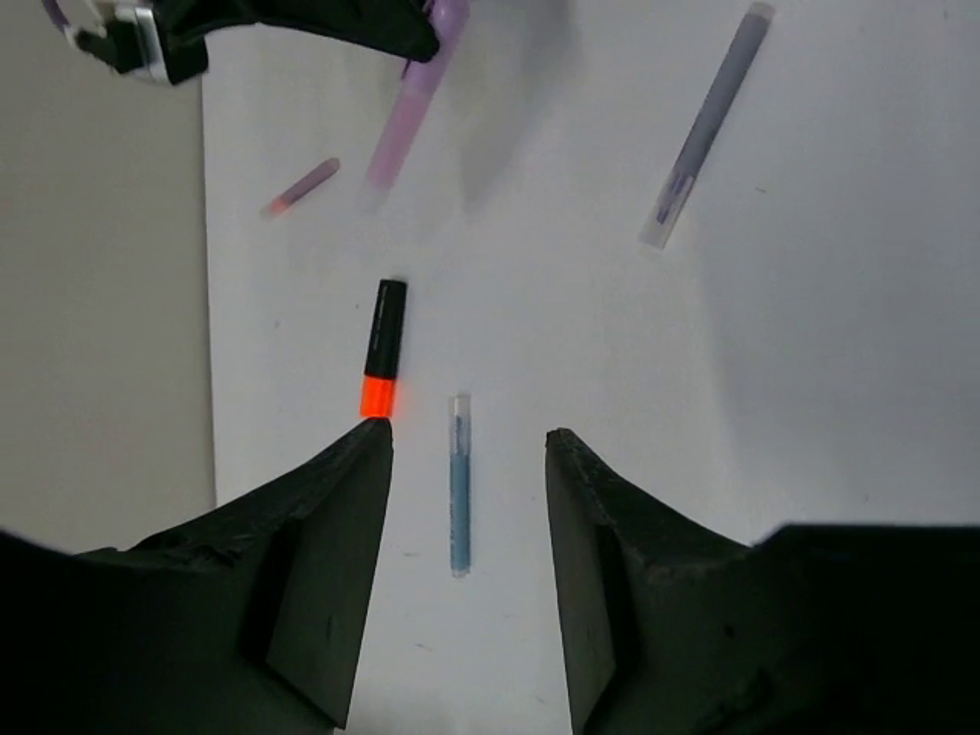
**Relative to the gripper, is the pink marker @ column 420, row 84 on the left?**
Yes.

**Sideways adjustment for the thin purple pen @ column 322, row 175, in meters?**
Left 0.143 m.

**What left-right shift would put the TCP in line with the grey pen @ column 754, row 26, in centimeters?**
Right 12.7 cm.

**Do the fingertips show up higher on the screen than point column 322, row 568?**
Yes.

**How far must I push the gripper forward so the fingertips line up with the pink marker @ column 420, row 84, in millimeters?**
Roughly 206 mm.

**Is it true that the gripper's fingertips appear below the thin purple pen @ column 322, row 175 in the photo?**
Yes.

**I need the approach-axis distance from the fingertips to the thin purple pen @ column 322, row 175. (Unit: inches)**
Roughly 15.0 in.

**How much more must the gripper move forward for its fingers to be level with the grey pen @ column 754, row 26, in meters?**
Roughly 0.220 m.

